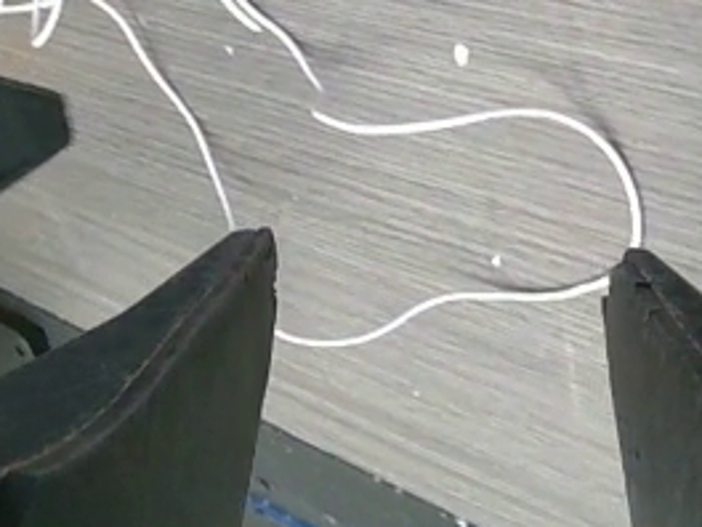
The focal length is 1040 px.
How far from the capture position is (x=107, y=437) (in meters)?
0.083

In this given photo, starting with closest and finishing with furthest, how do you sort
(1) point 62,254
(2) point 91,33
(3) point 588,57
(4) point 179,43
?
(3) point 588,57 < (4) point 179,43 < (2) point 91,33 < (1) point 62,254

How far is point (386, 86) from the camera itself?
262mm

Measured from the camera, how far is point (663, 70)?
0.207 m

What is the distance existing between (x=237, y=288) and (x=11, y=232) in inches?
14.05

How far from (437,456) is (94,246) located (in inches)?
6.28

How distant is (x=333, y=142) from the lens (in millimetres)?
289

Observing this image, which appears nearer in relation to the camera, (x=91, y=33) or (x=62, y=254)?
(x=91, y=33)

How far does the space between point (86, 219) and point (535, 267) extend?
205 millimetres

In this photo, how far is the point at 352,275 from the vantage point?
0.322m

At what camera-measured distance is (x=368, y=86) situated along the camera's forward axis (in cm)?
26.6

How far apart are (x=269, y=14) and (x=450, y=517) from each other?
0.194 meters

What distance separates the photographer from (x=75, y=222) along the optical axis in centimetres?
41.6

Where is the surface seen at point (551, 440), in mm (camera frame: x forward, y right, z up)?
(311, 60, -52)

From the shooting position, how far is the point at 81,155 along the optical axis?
14.99 inches

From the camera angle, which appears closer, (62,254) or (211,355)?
(211,355)

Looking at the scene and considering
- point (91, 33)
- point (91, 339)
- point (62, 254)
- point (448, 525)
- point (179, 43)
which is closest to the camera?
point (91, 339)

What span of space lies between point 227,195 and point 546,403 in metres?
0.119

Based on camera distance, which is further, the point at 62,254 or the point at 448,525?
the point at 62,254

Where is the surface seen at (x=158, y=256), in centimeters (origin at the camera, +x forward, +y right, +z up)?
(39.1, -7.0, 0.3)

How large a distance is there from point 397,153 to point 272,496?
0.226 meters

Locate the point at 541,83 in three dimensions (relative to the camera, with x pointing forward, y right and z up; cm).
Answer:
(23.0, 4.3, 4.0)

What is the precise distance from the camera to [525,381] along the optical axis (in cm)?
30.2
